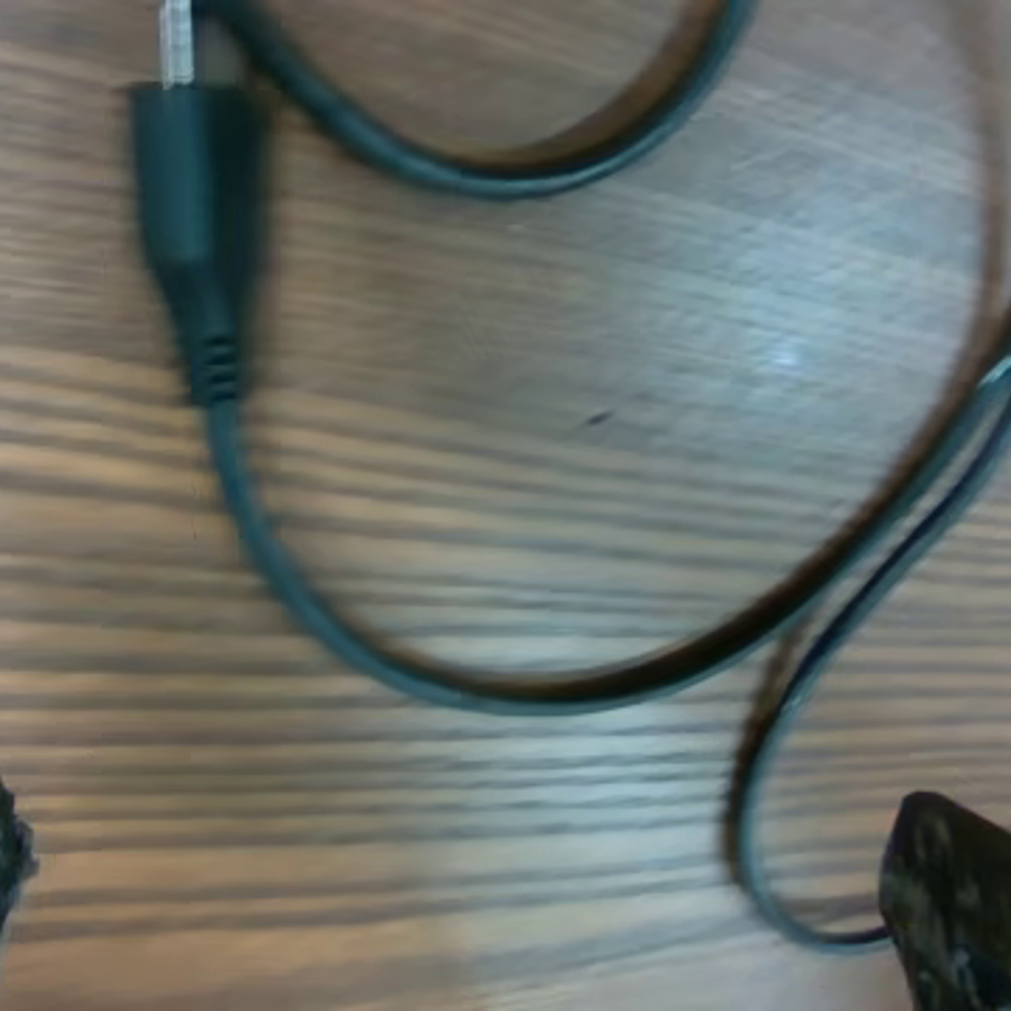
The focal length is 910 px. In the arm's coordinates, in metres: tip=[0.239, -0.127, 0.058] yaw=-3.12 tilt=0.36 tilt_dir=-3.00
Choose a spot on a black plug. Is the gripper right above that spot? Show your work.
Black plug: pixel (195, 113)
Where the gripper would land: (311, 543)
Error right in the picture ≈ -0.014 m
Error up in the picture ≈ 0.068 m
Picture right, in the arm's axes = (cos(yaw), sin(yaw)) = (cos(-3.12), sin(-3.12)) = (-1.000, -0.022)
Picture up, in the arm's axes = (-sin(yaw), cos(yaw)) = (0.022, -1.000)
Move = error right × picture right + error up × picture up = -0.014 × (-1.000, -0.022) + 0.068 × (0.022, -1.000) = (0.015, -0.068) m
Goal = tip + move = (0.239, -0.127) + (0.015, -0.068) = (0.254, -0.195) m
Distance to move = √(0.015² + (-0.068)²) = 0.070 m
Lined up (within 0.02 m)? 0.070 ≥ 0.02, so no
